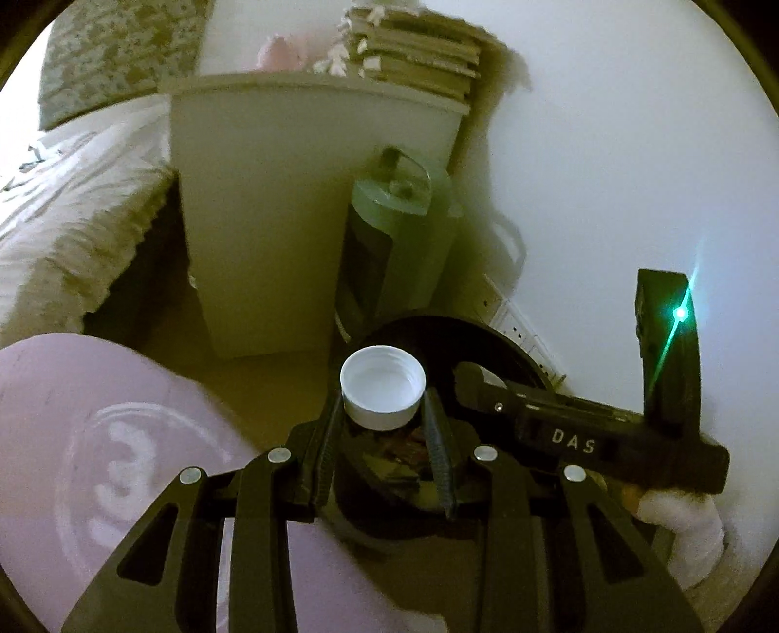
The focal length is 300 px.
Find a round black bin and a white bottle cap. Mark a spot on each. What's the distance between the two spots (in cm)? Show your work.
Round black bin: at (458, 329), depth: about 39.9 cm
White bottle cap: at (382, 390), depth: about 12.0 cm
Difference in the image plane: about 10.3 cm
Depth difference = 39.9 - 12.0 = 27.9 cm
Total distance = sqrt(difference in the image plane^2 + depth difference^2) = sqrt(10.3^2 + 27.9^2) = 29.7 cm
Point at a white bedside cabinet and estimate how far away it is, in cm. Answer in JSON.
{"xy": [312, 219], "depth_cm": 58.9}
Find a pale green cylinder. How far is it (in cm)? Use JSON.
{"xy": [390, 244], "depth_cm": 46.1}
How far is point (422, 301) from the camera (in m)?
0.604
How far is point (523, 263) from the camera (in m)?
0.493
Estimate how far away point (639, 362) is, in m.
0.298
